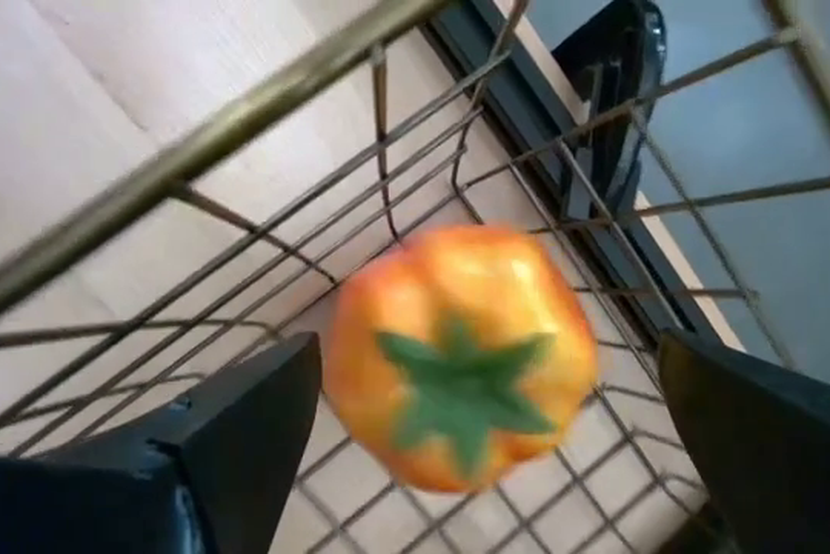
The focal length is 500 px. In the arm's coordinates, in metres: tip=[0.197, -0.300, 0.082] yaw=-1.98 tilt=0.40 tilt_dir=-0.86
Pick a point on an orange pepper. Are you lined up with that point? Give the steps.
Orange pepper: pixel (461, 357)
Spot straight below the gripper: (481, 359)
Error right in the picture: about -0.004 m
Error up in the picture: about 0.000 m
Picture right, in the arm's axes = (cos(yaw), sin(yaw)) = (cos(-1.98), sin(-1.98)) = (-0.398, -0.917)
Picture up, in the arm's axes = (-sin(yaw), cos(yaw)) = (0.917, -0.398)
Move = error right * picture right + error up * picture up = -0.004 * (-0.398, -0.917) + 0.000 * (0.917, -0.398) = (0.002, 0.004) m
Goal = tip + move = (0.197, -0.300) + (0.002, 0.004) = (0.199, -0.296) m
Length of the move = sqrt(0.002^2 + 0.004^2) = 0.004 m
Lined up (within 0.02 m)? 0.004 < 0.02, so yes
